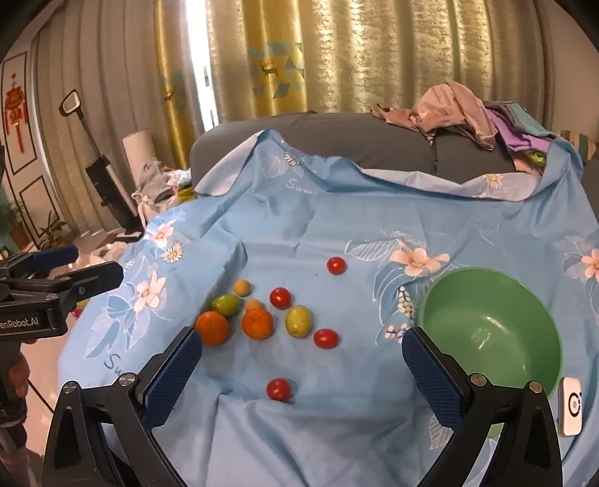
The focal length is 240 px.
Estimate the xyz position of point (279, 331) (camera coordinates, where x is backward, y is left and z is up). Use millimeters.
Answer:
(-307, 28, -117)

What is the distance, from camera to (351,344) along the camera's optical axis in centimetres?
27.7

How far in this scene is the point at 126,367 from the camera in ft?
0.817

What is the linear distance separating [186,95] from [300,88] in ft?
1.747

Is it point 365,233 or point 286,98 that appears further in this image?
point 286,98

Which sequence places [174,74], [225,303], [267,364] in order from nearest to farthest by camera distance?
[267,364] < [225,303] < [174,74]

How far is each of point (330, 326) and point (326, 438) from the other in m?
0.153

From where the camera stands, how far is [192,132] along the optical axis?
3.393ft

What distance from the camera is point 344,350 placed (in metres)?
0.272

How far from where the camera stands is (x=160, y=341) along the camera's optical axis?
0.292m

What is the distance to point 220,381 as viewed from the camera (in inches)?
9.75

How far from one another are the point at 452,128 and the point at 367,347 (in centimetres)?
63.0

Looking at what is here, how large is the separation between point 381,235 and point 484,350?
28.8 centimetres

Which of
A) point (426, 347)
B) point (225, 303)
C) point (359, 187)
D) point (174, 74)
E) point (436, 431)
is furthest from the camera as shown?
point (174, 74)

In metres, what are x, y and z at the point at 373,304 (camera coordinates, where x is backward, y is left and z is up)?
(-0.325, -0.107, -0.087)

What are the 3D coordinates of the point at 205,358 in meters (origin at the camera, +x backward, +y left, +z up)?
(-0.276, 0.126, -0.150)

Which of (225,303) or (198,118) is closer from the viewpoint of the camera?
(225,303)

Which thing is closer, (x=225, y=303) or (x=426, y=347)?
(x=426, y=347)

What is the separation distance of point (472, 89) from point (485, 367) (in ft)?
3.862

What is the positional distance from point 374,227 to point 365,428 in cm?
38.0

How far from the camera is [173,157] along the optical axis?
3.871ft

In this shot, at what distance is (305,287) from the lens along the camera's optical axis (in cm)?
37.0

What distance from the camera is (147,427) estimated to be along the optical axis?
0.047 meters
